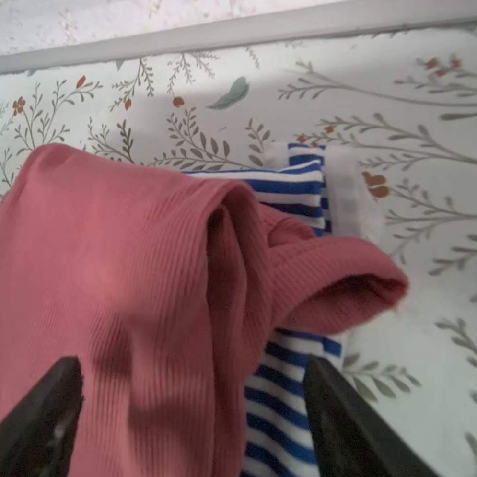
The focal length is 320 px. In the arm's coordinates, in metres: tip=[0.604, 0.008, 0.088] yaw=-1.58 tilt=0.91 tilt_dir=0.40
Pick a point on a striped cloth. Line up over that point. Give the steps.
Striped cloth: pixel (281, 462)
Where the gripper would land: (257, 351)
Gap right in the picture ~ 0.011 m
Gap up in the picture ~ -0.035 m
Picture right, in the arm's axes = (cos(yaw), sin(yaw)) = (cos(-1.58), sin(-1.58)) = (-0.009, -1.000)
Picture up, in the arm's axes = (-sin(yaw), cos(yaw)) = (1.000, -0.009)
Move = gap right * picture right + gap up * picture up = 0.011 * (-0.009, -1.000) + (-0.035) * (1.000, -0.009) = (-0.035, -0.011) m
New position = tip + move = (0.604, 0.008) + (-0.035, -0.011) = (0.569, -0.003) m
Distance to move = sqrt((-0.035)**2 + (-0.011)**2) = 0.037 m
Already lined up (within 0.02 m)? 0.037 >= 0.02, so no
